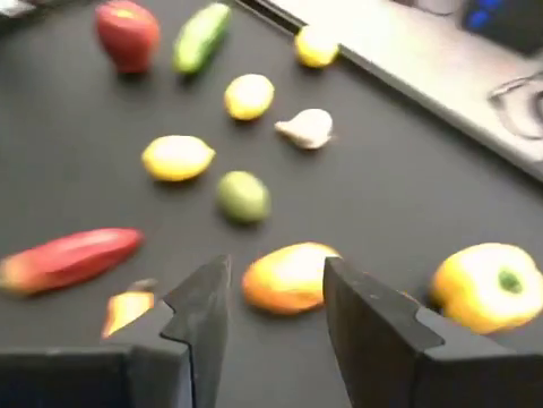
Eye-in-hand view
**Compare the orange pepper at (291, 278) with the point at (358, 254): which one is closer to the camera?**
orange pepper at (291, 278)

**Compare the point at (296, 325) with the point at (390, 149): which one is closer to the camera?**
point at (296, 325)

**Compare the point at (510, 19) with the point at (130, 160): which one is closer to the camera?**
point at (130, 160)

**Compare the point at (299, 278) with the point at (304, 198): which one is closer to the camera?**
point at (299, 278)

